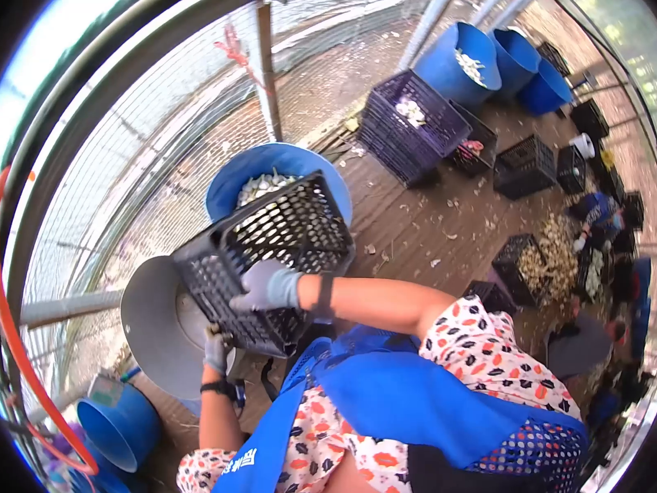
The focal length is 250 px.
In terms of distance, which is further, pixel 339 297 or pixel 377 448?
pixel 339 297

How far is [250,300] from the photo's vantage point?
406 millimetres

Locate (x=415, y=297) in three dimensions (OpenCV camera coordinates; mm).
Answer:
(120, 71, 330)

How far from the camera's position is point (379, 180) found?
1.427 meters

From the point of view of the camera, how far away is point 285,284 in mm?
394

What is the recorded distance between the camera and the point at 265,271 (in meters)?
0.412

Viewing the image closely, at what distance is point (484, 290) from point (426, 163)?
909mm

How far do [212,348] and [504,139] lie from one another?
8.062 ft

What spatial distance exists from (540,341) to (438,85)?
91.56 inches

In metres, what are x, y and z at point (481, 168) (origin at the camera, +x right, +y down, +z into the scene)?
(1.060, -0.555, 1.469)

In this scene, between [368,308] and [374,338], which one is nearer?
[368,308]

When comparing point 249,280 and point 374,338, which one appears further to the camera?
point 374,338

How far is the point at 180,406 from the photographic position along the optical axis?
1.310m

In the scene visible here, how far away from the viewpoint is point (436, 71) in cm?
123.8

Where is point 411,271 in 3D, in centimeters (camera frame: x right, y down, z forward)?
(47.8, 14.4, 140.7)

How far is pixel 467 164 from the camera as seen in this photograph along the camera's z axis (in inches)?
58.16

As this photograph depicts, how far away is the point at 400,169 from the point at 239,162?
34.47 inches

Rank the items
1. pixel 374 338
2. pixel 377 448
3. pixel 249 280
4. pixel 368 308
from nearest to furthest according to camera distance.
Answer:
pixel 377 448 → pixel 368 308 → pixel 249 280 → pixel 374 338

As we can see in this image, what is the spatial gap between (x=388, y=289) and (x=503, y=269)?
1.572 m

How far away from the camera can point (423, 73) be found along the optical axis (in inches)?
54.32

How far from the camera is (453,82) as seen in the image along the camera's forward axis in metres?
1.178

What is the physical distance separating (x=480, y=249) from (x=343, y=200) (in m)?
1.126

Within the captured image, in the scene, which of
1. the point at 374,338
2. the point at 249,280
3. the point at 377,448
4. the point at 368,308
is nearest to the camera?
the point at 377,448
